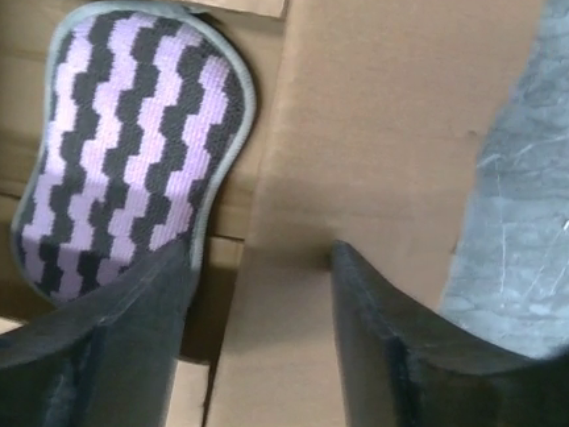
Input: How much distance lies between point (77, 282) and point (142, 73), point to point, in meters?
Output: 0.101
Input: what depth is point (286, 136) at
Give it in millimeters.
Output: 142
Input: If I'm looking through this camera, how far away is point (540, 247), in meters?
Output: 0.249
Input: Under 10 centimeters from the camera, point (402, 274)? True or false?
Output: false
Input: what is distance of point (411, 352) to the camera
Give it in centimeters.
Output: 7.5
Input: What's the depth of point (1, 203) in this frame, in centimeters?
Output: 24.6
